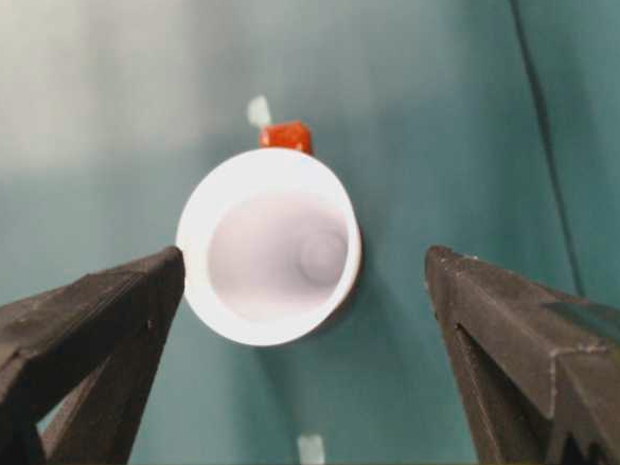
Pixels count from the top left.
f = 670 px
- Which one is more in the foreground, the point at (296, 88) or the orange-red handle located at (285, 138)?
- the orange-red handle located at (285, 138)
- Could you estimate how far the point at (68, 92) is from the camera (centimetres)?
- 38.7 cm
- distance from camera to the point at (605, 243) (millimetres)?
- 348 mm
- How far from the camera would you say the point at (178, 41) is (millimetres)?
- 389 mm
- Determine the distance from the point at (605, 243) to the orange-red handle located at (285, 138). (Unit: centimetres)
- 18.0 cm
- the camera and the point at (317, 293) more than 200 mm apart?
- yes
